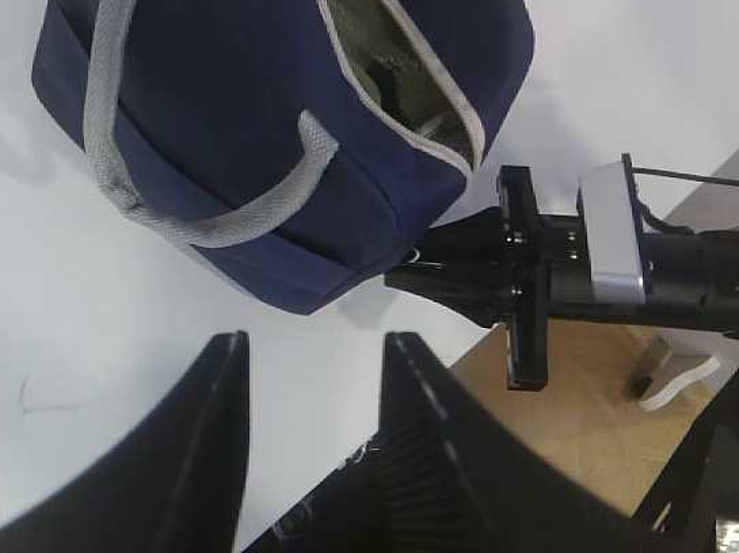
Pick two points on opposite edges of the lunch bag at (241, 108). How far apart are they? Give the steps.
Actual size: about 28.4 cm
Endpoints: (45, 108), (509, 108)
Size in the image = 509 - 45 = 464 px
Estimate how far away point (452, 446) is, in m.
0.080
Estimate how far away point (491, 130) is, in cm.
35.1
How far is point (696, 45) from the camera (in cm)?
66.9
